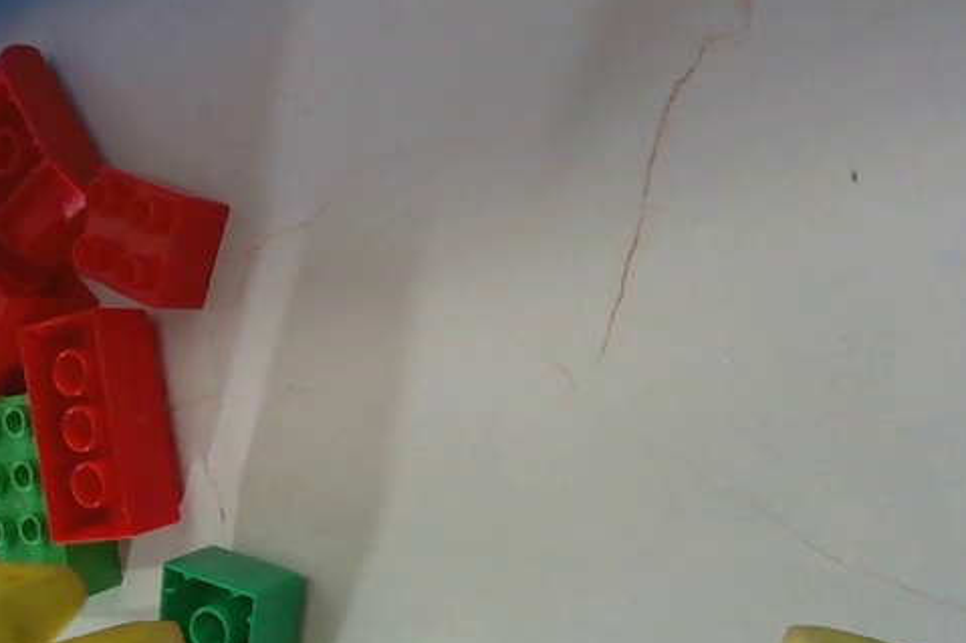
If we cropped this photo down to only its right half, would the green lego seen at x=236, y=605 still be in it? Format: JSON
=> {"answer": "no"}
Compared with the spot now at the image centre, does the red lego seen at x=93, y=363 slip out of the picture later or earlier when the camera turns left? Format: JSON
=> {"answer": "later"}
